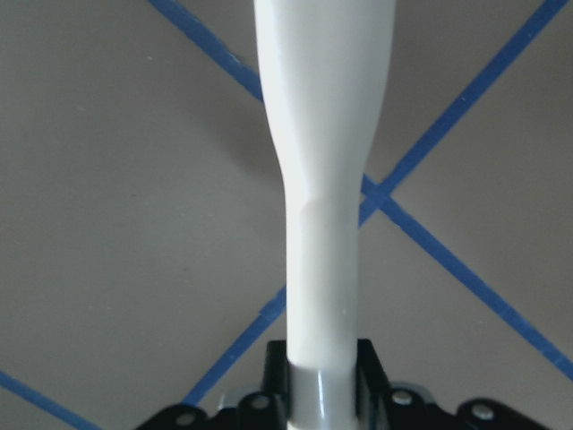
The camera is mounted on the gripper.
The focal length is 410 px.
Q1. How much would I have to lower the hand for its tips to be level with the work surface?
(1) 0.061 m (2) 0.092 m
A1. 2

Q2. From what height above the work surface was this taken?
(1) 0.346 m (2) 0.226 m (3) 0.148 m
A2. 2

